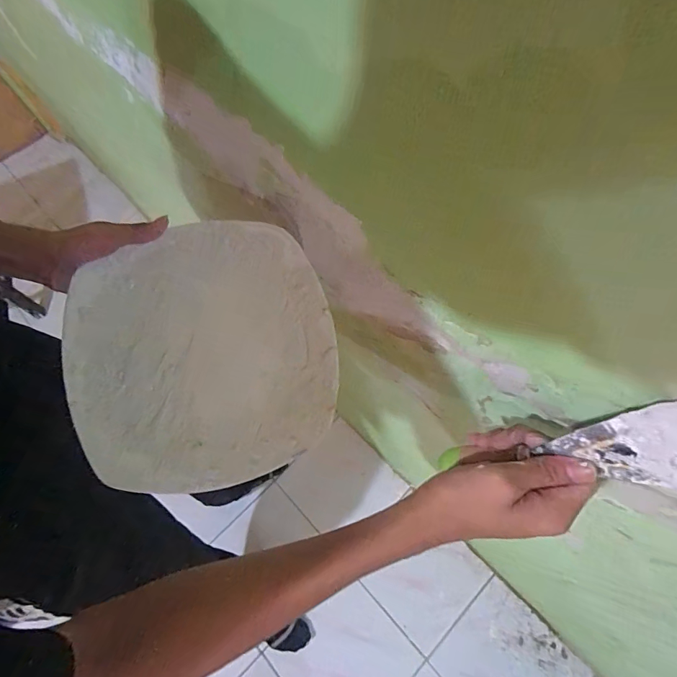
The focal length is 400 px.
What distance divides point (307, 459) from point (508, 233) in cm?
112.2

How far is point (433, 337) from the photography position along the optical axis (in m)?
0.369

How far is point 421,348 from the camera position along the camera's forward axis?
0.404 m

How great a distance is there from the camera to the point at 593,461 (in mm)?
254

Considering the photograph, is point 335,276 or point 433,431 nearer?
point 335,276

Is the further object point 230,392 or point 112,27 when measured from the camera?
point 112,27

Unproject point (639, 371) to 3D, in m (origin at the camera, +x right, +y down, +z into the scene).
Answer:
(0.158, 0.017, 0.212)

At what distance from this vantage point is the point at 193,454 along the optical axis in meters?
0.355

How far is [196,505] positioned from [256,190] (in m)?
0.957

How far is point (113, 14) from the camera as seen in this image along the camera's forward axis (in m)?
0.421

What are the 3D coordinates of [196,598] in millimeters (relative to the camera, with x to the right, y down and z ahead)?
(-106, 195, 302)

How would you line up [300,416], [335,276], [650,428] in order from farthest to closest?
[335,276] > [300,416] > [650,428]

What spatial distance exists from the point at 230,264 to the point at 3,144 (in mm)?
2124

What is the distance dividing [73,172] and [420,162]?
7.211 ft

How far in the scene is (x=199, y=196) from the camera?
23.60 inches

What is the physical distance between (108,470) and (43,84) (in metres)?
2.007

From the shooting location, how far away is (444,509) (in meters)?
0.273

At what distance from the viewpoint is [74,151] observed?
6.085 feet

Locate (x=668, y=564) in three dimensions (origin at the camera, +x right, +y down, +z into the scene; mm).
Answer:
(270, 184, 330)

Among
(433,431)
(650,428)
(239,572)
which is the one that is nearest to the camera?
(650,428)

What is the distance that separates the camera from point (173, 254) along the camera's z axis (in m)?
0.382

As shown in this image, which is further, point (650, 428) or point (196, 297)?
point (196, 297)

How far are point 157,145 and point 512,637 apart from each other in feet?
7.095
